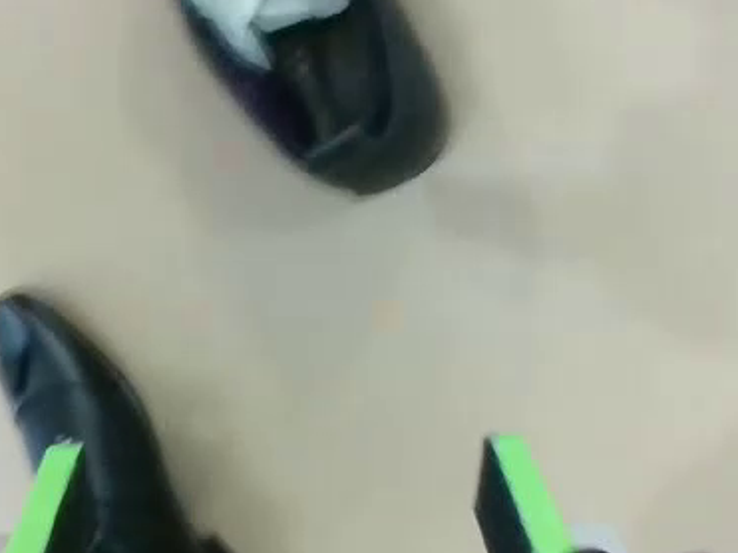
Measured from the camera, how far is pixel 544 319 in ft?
1.147

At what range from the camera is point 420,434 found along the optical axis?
1.247 feet

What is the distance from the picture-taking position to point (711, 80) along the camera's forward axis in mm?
303

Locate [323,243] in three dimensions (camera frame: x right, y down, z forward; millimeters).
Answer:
(-23, -17, 372)

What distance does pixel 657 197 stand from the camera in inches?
12.68

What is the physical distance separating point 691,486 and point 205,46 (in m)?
0.322

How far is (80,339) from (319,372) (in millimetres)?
150

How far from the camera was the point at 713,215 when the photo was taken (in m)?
0.316

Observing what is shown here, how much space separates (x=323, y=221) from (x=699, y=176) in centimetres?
18.9

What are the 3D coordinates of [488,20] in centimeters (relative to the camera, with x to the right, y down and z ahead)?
(5.9, -12.0, 32.5)

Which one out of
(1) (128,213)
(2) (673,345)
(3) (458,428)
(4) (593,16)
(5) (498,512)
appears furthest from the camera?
(1) (128,213)

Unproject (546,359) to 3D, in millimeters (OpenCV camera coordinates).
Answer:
(89, 41, 354)

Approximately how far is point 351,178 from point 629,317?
15.5 centimetres

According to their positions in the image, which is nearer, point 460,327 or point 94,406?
point 460,327

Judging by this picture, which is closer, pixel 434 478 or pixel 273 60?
pixel 273 60

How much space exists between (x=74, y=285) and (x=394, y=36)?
0.263 metres

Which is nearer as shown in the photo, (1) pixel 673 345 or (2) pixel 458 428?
(1) pixel 673 345

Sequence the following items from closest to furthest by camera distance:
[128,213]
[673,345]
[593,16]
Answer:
1. [593,16]
2. [673,345]
3. [128,213]

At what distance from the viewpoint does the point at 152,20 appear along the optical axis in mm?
369

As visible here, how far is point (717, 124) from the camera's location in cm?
30.7

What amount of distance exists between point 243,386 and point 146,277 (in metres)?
0.086

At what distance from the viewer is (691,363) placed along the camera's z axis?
0.334m

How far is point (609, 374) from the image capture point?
1.137 feet
